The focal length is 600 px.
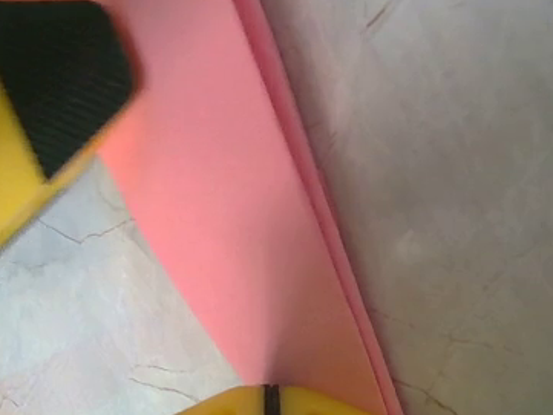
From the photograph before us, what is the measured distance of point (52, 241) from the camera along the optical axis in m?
0.14

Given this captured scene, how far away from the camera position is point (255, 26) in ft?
0.26

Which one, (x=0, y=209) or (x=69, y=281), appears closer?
(x=0, y=209)

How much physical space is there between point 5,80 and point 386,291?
0.06m

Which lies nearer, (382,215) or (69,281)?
(382,215)

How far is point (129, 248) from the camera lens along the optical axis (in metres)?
0.12

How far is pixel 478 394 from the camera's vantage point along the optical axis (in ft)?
0.23

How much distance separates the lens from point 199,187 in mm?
92

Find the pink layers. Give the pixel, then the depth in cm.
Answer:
(195, 115), 8.7 cm

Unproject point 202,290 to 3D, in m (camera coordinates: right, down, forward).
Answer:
(-0.012, 0.014, 0.100)

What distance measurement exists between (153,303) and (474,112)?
0.247ft

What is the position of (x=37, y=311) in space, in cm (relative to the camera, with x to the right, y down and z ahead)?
(-6.3, 2.8, 15.9)

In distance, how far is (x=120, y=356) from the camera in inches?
5.19

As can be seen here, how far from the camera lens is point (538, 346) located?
0.06 metres

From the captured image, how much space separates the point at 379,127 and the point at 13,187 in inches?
2.19

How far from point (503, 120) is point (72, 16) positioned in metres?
0.06

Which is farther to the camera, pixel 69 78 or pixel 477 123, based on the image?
pixel 69 78

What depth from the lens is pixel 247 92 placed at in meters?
0.08
